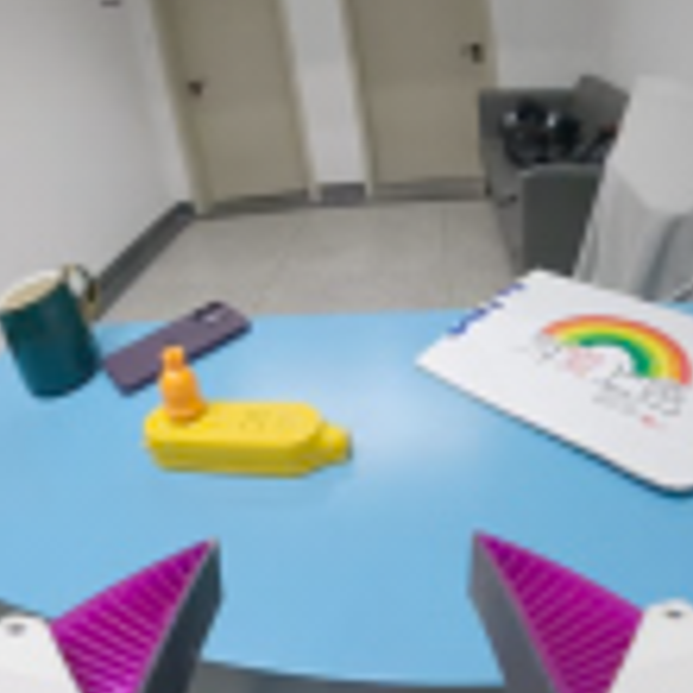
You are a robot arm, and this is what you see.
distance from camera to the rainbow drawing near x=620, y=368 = 44.1 cm
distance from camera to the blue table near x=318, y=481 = 40.6 cm
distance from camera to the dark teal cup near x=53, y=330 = 51.4 cm
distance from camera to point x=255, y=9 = 316.1 cm
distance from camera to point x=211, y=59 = 338.0 cm
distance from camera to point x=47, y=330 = 51.0 cm
